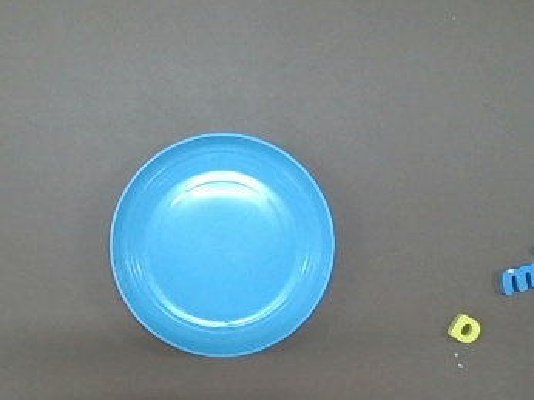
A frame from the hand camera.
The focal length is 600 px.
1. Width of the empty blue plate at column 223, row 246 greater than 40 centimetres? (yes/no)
no
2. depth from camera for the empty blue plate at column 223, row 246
54.5 centimetres
